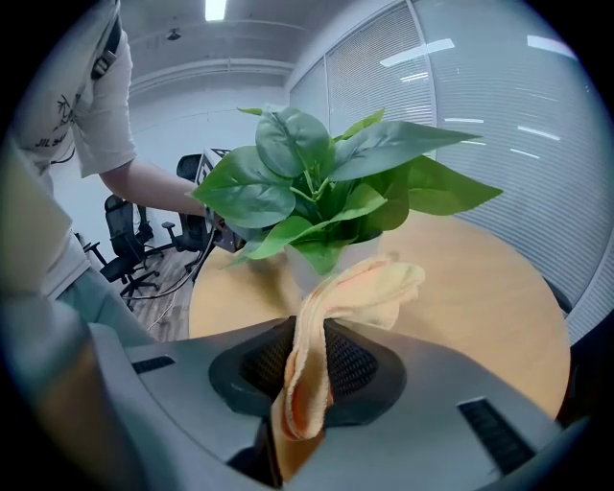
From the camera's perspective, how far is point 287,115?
9.1 centimetres

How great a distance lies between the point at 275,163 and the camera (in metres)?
0.100

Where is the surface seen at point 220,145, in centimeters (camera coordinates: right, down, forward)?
(-143.6, -161.4, 184.6)

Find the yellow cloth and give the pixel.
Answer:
(355,287)

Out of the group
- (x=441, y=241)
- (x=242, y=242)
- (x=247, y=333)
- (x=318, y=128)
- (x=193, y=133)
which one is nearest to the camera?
(x=247, y=333)

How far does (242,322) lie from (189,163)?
1301mm

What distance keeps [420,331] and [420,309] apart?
0.115 feet

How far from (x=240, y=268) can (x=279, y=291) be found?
97mm

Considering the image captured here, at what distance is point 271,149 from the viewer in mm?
97

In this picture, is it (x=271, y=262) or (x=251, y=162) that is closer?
(x=251, y=162)

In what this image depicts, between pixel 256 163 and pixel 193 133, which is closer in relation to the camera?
pixel 256 163

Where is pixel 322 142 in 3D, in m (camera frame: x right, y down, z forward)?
(0.011, -0.082, 0.101)

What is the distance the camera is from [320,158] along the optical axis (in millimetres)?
108

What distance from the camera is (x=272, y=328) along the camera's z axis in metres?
0.087

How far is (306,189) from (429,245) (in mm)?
348

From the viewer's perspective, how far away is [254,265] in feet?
0.839

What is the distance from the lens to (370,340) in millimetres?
65

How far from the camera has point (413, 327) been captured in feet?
0.439
